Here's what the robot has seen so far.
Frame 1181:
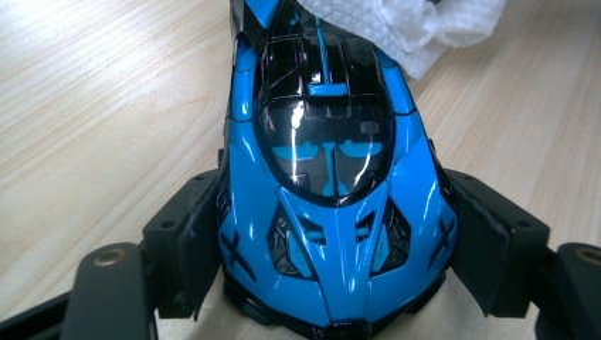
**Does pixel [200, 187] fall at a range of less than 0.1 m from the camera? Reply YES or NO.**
YES.

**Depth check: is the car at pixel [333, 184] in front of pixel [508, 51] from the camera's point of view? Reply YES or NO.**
YES.

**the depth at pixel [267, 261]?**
About 0.08 m.

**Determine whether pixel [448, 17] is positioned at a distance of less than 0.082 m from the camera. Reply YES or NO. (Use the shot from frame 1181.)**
NO.

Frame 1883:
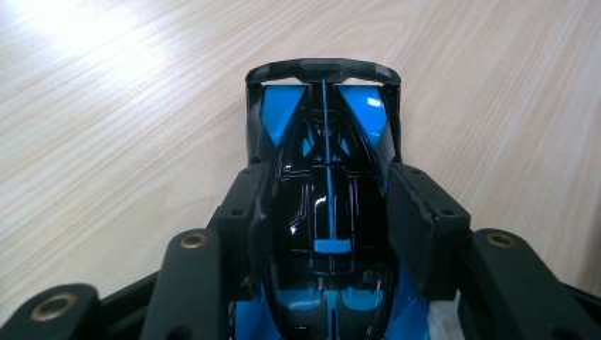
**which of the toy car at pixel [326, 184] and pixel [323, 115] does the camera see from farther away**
I think pixel [323, 115].

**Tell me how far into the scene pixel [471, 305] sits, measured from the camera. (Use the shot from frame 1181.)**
I'd say 0.09 m.

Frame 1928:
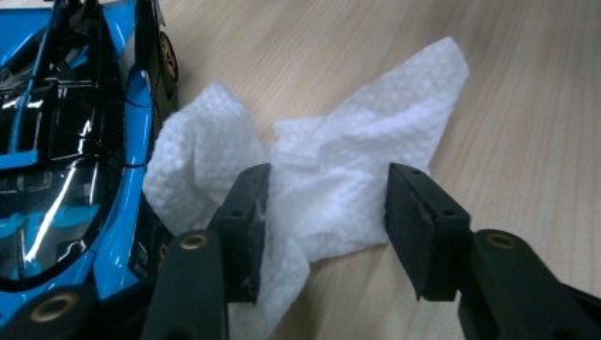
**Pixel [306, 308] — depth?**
0.10 m.

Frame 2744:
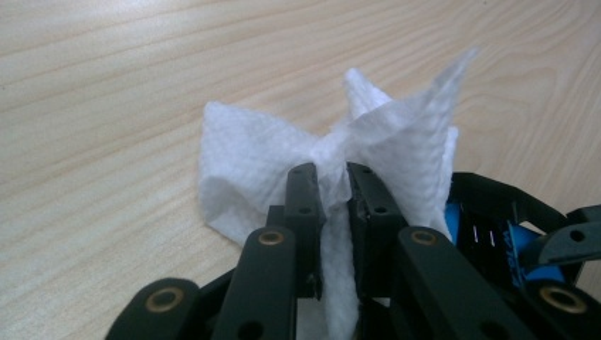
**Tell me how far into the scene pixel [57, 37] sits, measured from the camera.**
0.12 m.

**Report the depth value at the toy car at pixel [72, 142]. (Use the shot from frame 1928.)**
Estimated at 0.09 m.

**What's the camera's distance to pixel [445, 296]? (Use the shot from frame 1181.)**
0.09 m, roughly.

